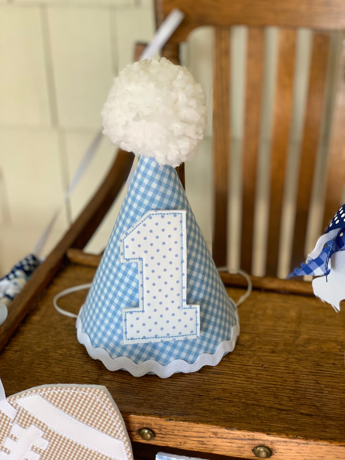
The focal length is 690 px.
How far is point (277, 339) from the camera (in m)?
0.546
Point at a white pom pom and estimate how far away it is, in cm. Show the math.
Position in the image: (155, 111)
Endpoints: (120, 73), (192, 151)
Size in the image = sqrt((192 - 120)^2 + (151 - 73)^2) = 106 px
Real size: about 6.7 cm
Distance from the camera = focal length * real size / size in the image = 690 * 6.7 / 106 = 43.6 cm
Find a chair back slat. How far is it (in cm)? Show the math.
Position in the image: (279, 142)
Endpoints: (271, 274), (289, 30)
Size in the image = sqrt((289 - 271)^2 + (274 - 30)^2) = 245 px
Real size: about 26.5 cm
Distance from the camera = focal length * real size / size in the image = 690 * 26.5 / 245 = 74.6 cm
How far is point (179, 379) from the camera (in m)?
0.501
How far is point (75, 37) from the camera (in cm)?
85.8
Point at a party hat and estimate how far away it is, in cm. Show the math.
Position in the image: (158, 246)
Endpoints: (158, 62), (158, 373)
Size in the image = 373 - 62 = 311 px
Real size: about 21.4 cm
Distance from the camera = focal length * real size / size in the image = 690 * 21.4 / 311 = 47.5 cm
